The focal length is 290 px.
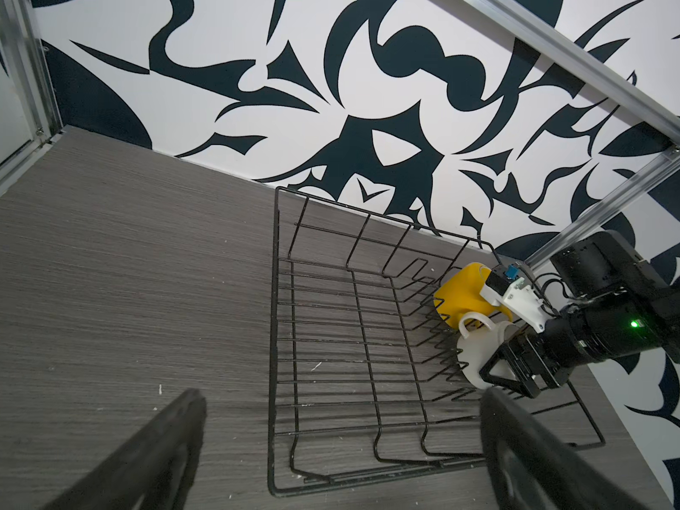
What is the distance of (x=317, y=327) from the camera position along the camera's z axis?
0.441 meters

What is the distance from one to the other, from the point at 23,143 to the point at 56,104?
7.9 centimetres

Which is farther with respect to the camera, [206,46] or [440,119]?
[440,119]

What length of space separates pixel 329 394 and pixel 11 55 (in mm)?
634

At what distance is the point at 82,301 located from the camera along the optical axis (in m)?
0.336

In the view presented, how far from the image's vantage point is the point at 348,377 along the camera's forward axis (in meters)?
0.414

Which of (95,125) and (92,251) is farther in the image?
(95,125)

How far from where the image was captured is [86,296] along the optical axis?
34.1cm

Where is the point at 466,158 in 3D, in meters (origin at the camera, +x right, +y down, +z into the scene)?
(0.279, -0.200, 0.625)

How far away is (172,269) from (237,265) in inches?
3.49

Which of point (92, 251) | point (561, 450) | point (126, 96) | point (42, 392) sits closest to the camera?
point (561, 450)

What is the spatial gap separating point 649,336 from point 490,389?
33.8cm

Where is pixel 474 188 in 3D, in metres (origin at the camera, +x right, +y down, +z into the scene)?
(0.323, -0.152, 0.683)

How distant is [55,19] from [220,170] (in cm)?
29.2

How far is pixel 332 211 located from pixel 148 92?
384 millimetres

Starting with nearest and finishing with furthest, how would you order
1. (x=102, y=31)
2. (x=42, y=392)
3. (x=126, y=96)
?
(x=42, y=392) < (x=102, y=31) < (x=126, y=96)

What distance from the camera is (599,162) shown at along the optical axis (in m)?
0.658

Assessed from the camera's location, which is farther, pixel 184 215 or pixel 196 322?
pixel 184 215

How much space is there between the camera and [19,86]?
420mm

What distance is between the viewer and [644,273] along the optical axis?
0.294m

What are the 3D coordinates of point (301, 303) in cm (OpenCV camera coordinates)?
(-6.0, 7.1, 45.4)

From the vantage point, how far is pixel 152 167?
0.491 metres

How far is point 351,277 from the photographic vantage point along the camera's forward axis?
1.742 feet
